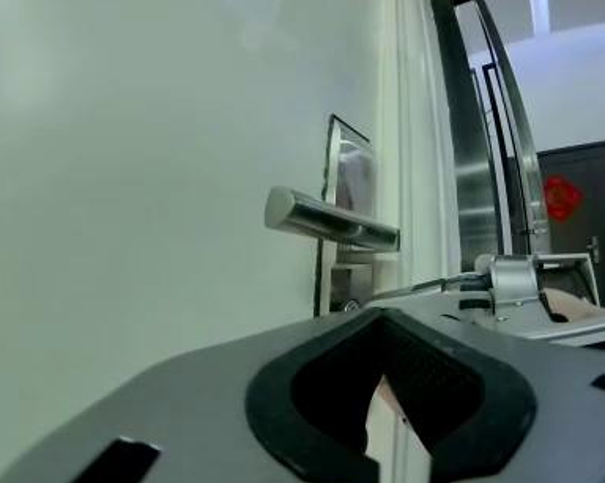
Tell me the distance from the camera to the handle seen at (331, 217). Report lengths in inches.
about 5.3 inches
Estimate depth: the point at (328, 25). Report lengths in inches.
about 8.9 inches
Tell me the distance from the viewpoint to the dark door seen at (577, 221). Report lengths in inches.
about 49.9 inches
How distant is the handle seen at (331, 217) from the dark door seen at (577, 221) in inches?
about 107.0 inches
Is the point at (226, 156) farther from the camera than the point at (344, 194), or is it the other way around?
the point at (344, 194)
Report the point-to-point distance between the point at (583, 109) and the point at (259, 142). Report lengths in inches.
about 113.8 inches
